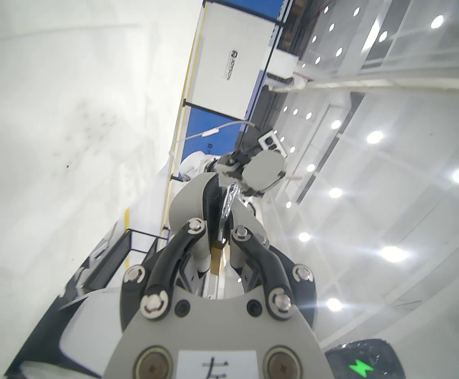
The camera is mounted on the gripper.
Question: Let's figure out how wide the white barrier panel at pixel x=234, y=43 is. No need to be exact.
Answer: About 37 inches, judging by the image.

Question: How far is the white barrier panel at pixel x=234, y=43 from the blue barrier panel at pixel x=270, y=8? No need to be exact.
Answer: 25 inches

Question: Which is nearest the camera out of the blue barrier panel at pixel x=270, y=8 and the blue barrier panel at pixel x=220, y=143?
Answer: That's the blue barrier panel at pixel x=270, y=8.

